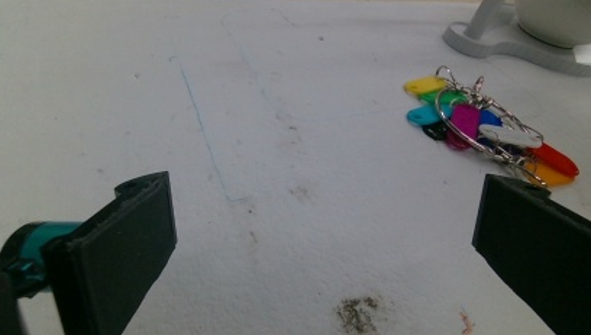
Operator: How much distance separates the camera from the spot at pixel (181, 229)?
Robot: ~0.162 meters
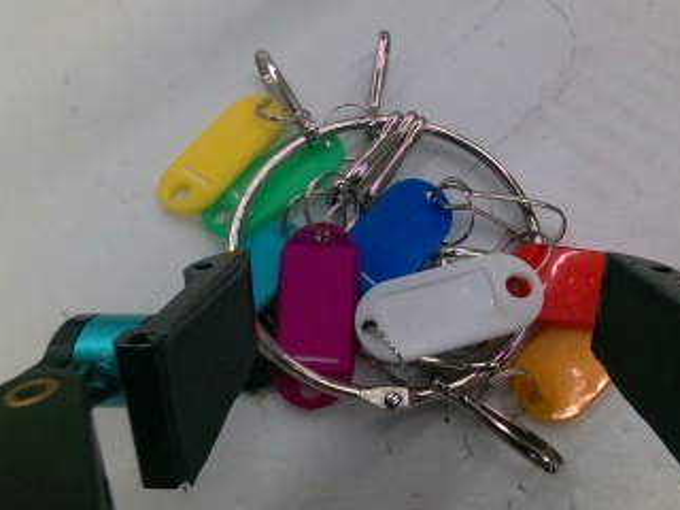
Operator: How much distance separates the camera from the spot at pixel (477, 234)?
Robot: ~0.137 meters
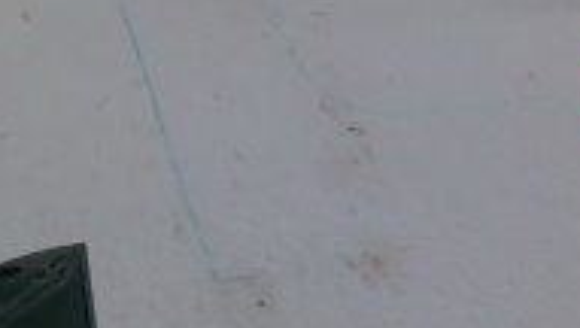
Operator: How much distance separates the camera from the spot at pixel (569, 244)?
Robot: ~0.200 meters
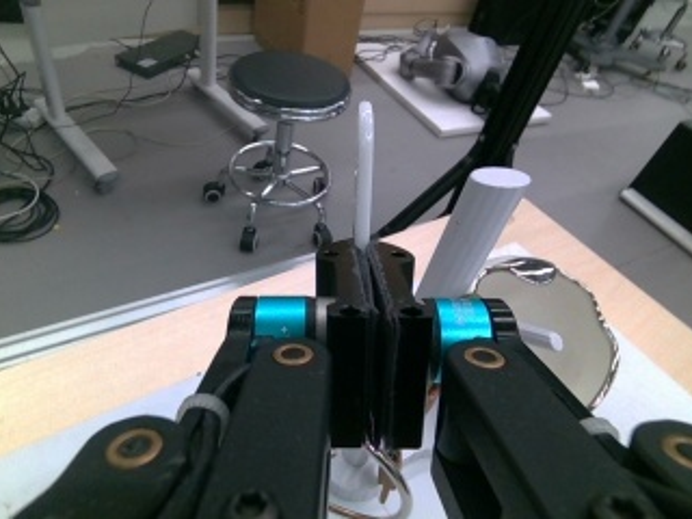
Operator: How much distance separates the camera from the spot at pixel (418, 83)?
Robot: ~2.366 meters
